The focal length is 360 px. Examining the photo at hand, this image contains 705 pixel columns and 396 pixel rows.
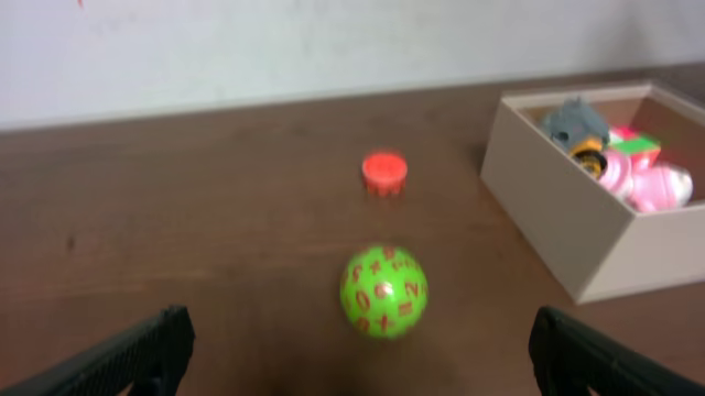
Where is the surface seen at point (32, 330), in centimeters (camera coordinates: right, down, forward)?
(-25.7, 10.5, 28.2)

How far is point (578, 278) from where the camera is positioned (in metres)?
0.286

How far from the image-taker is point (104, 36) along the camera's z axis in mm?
476

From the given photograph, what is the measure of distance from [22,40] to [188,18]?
0.688 feet

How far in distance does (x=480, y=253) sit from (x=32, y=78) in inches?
24.61

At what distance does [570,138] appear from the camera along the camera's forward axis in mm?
337

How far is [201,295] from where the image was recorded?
306 mm

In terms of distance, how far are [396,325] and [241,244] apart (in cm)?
18.1

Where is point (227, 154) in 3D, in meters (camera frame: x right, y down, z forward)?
(-0.169, -0.058, 0.470)

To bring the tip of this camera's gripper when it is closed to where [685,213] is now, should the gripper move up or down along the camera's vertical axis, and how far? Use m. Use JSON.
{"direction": "up", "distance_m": 0.023}

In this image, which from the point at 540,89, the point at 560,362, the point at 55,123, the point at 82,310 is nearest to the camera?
the point at 560,362

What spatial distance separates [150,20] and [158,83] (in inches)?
3.44

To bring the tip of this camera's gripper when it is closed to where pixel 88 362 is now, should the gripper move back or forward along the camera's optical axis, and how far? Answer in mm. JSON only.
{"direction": "back", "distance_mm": 31}

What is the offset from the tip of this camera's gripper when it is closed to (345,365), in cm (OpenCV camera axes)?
(-0.7, 8.8, 16.4)

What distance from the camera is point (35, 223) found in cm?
37.5

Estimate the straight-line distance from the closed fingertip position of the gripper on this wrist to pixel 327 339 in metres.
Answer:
0.196

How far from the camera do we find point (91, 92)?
1.698ft

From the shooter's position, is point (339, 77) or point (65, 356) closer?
point (65, 356)

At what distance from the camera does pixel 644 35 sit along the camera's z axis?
659 millimetres

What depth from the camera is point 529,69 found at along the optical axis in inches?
25.65

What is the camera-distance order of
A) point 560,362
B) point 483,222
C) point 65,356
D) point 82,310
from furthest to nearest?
point 483,222 → point 82,310 → point 65,356 → point 560,362

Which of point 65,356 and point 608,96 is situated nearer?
point 65,356

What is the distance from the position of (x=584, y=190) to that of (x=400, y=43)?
0.400 m

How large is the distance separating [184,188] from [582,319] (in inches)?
16.50

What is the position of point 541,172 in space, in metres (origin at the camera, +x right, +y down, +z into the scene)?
(0.164, -0.024, 0.315)

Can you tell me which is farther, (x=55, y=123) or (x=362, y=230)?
(x=55, y=123)

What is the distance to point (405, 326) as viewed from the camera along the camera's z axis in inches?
9.69
